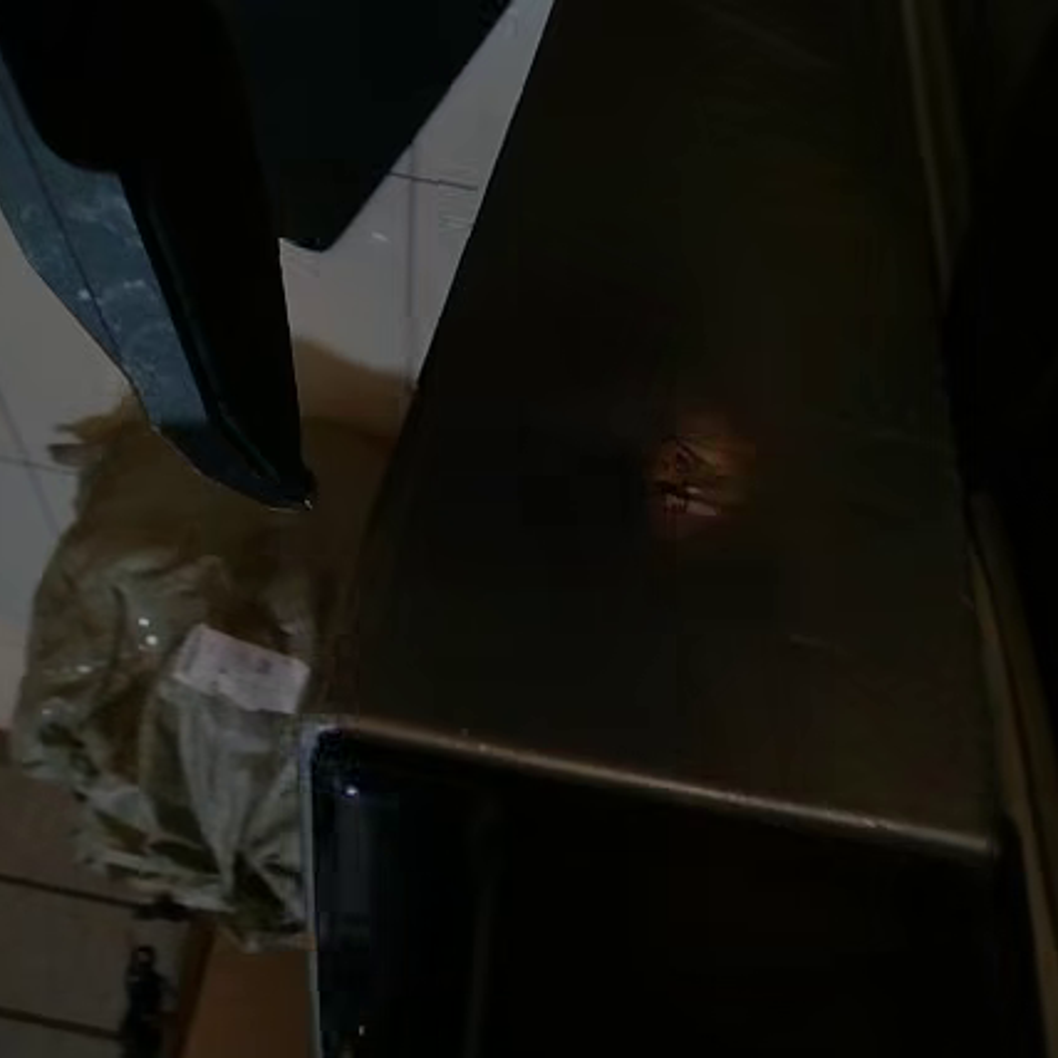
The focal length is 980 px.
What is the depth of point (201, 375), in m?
0.078
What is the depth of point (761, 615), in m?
0.067
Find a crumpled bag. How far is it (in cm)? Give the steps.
Location: (172, 717)
Opposite edges: (26, 665), (308, 677)
Apparent size = sqrt((308 - 26)^2 + (677 - 665)^2) = 282 px
Real size: about 27.0 cm
Depth = focal length * real size / apparent size = 980 * 27.0 / 282 = 93.8 cm
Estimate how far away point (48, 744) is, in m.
0.926
